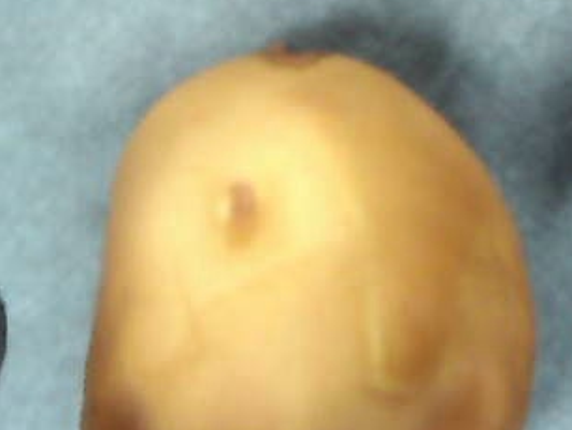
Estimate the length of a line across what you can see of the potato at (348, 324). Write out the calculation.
Physical size: about 6.0 cm
Edge pixels: (94, 324), (533, 324)
Size in the image = 533 - 94 = 439 px
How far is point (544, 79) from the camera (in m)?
0.146
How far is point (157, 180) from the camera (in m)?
0.114
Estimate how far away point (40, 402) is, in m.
0.164
